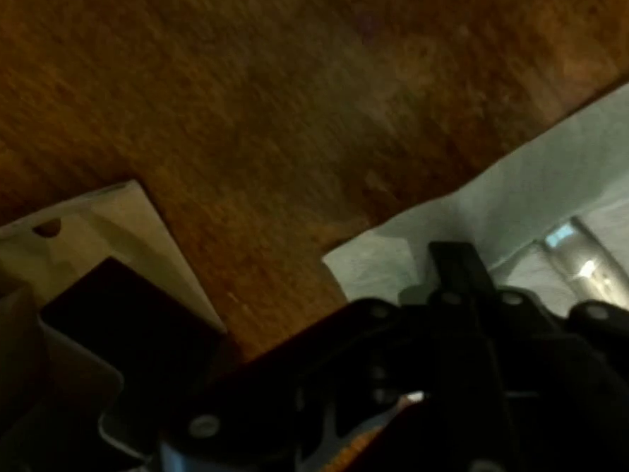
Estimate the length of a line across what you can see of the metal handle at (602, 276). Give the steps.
Physical size ≈ 1.7 cm
Endpoints: (576, 297), (619, 263)
Size in pixels = √((619 - 576)² + (297 - 263)²) = 55 px
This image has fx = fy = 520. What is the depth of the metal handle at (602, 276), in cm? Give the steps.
Depth = focal length · physical size / size in pixels = 520 · 1.7 / 55 = 16.1 cm
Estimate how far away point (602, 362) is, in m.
0.096
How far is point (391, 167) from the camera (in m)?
0.171
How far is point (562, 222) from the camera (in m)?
0.167
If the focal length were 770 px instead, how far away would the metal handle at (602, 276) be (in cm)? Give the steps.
Depth = focal length · physical size / size in pixels = 770 · 1.7 / 55 = 23.8 cm
